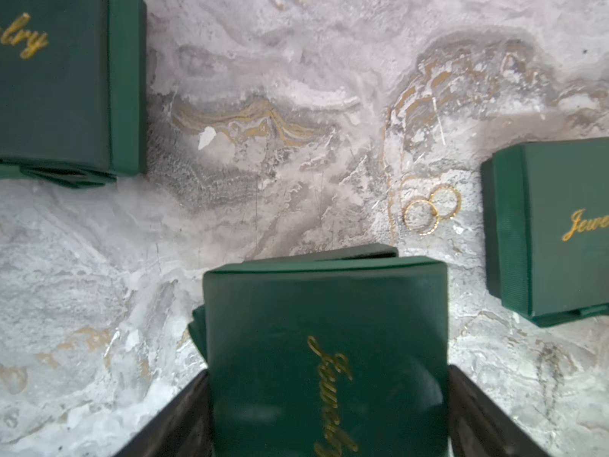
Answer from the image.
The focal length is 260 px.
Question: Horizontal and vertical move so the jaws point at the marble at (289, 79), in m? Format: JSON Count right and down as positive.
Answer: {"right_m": -0.023, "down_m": -0.095}

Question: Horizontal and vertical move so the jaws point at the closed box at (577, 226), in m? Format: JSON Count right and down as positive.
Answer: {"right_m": 0.127, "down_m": -0.032}

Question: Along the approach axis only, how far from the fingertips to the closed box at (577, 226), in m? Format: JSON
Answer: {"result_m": 0.056}

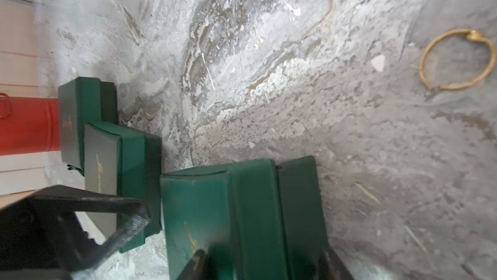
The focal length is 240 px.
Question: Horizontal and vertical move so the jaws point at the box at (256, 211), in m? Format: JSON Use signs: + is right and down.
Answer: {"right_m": -0.004, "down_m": -0.022}

